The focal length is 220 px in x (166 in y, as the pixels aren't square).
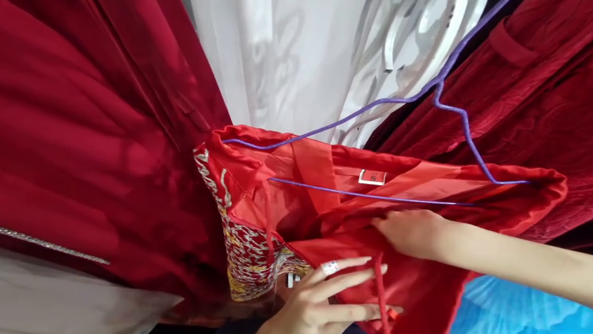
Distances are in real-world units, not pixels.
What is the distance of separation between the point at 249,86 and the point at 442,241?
0.481 metres

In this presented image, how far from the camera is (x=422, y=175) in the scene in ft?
0.768

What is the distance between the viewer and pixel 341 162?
24.6 cm

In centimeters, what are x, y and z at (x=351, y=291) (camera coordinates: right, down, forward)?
(5.7, 17.2, 21.0)

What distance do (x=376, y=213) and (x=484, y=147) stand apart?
0.201 metres

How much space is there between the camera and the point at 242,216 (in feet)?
0.825

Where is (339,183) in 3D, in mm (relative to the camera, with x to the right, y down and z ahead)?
(57, 30, 283)

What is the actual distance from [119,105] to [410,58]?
331 millimetres

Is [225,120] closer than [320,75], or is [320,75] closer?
[225,120]

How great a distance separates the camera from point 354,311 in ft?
0.614

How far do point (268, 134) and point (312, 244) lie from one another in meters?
0.215

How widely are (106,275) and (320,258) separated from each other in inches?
20.56

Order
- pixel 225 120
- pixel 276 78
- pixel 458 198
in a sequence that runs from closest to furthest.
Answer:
1. pixel 458 198
2. pixel 225 120
3. pixel 276 78

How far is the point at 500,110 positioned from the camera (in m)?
0.250

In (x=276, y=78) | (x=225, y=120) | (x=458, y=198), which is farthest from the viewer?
(x=276, y=78)

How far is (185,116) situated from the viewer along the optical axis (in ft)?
1.137

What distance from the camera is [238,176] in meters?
0.213

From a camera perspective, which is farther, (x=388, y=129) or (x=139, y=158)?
(x=388, y=129)

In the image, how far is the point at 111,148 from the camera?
10.53 inches

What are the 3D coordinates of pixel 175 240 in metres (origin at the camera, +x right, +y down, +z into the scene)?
(-0.294, 0.239, 0.524)

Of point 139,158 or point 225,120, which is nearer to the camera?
point 139,158

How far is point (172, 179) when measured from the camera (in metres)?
0.369

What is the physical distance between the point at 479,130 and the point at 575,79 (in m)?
0.098
